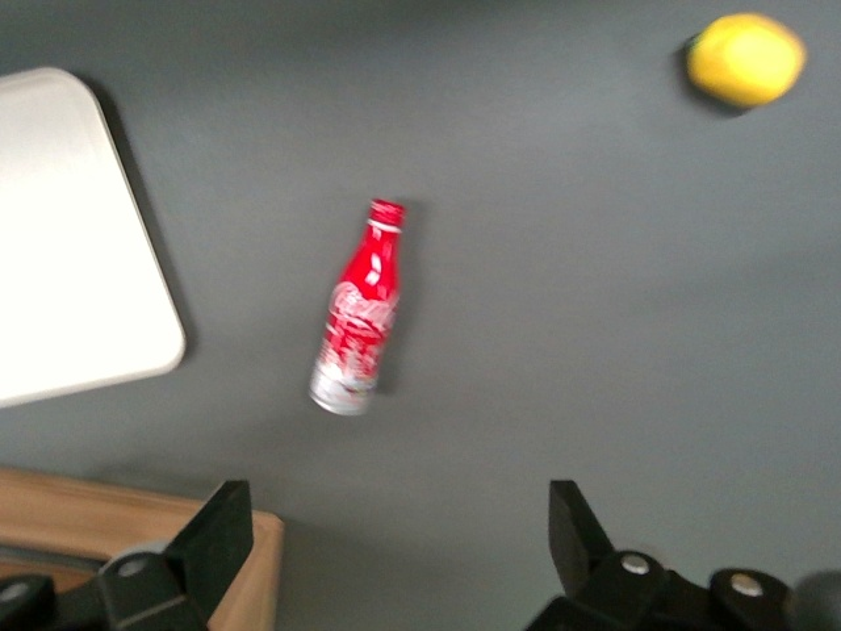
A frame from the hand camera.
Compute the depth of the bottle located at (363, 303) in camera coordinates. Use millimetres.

411 mm.

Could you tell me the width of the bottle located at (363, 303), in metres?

0.053 m.

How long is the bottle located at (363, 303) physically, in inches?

7.3 in.

